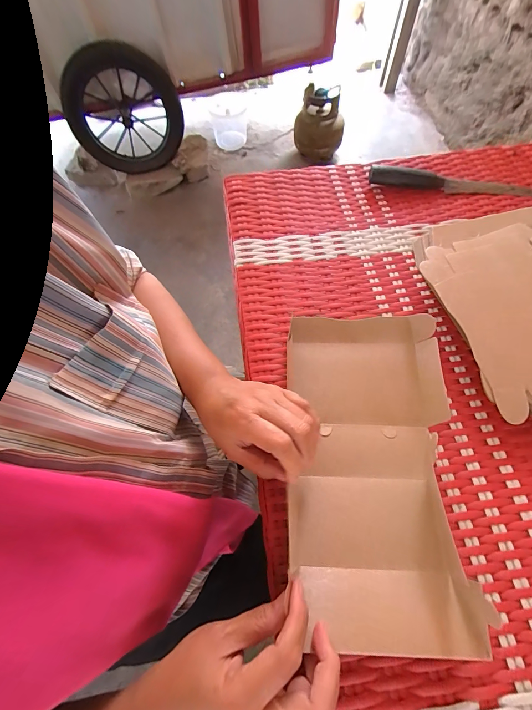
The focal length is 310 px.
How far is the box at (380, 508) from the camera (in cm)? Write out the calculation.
Edges: (386, 317), (395, 657)
Real size ≈ 31.6 cm
Apparent size = √((395 − 386)² + (657 − 317)²) = 340 px
Depth = focal length × real size ÷ apparent size = 310 × 31.6 ÷ 340 = 28.8 cm
